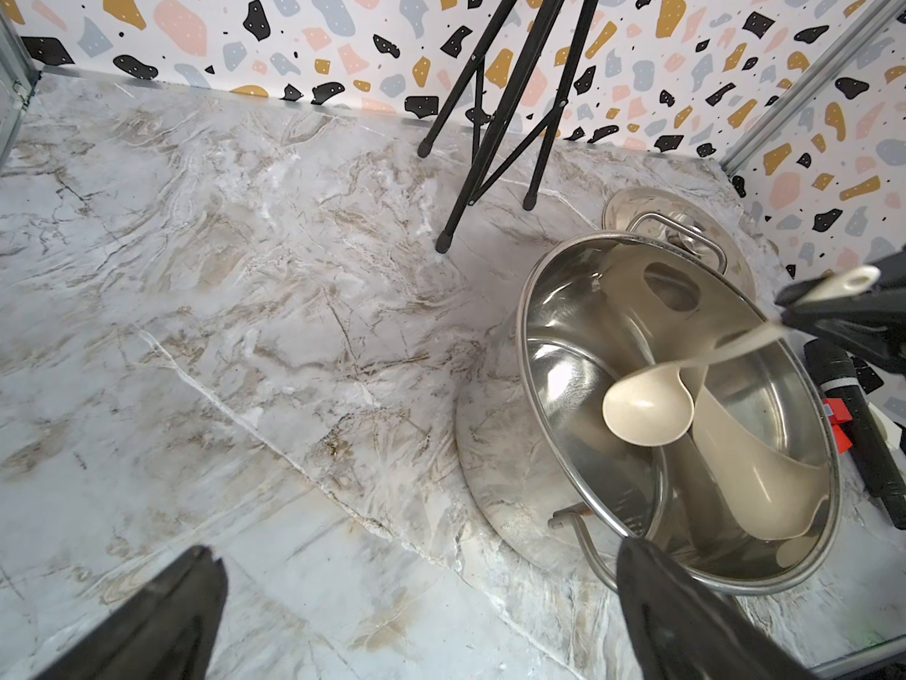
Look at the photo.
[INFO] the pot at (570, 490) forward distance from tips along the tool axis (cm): 11
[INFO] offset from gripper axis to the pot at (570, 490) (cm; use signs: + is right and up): [+9, -10]
